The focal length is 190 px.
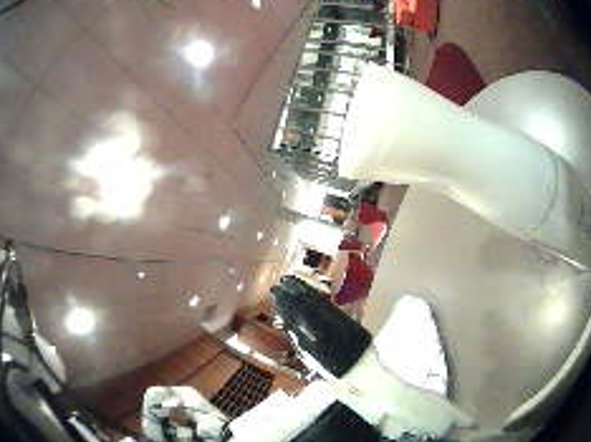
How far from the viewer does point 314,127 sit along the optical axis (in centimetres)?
501.9

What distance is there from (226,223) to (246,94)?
244.0 cm

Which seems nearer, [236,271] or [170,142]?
[170,142]

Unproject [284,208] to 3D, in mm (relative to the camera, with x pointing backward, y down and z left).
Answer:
(-6089, -391, 350)

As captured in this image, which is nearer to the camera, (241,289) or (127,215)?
(127,215)

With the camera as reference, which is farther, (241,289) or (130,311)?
(241,289)

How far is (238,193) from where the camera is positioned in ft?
12.105

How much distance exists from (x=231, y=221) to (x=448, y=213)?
372.1 cm

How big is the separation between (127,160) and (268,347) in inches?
203.74

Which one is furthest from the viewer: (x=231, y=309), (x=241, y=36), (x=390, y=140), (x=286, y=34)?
(x=231, y=309)

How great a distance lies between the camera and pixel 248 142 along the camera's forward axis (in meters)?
3.483

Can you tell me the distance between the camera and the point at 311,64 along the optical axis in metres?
4.627

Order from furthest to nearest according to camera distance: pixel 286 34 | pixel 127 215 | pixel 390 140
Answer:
pixel 286 34 > pixel 127 215 > pixel 390 140

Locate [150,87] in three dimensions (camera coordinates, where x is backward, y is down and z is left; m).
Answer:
(-1.397, -1.395, 1.525)

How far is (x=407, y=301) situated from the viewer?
0.401 m

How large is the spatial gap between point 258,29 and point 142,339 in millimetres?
5730

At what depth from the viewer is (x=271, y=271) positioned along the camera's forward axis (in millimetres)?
6604

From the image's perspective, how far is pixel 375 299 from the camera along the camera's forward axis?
74.0 cm

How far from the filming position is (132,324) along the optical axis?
2051 mm

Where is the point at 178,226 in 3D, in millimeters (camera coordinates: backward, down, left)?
(-2507, 105, 1685)

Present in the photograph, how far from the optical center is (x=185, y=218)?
102.42 inches

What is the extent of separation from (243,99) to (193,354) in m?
5.089

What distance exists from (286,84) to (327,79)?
1482mm
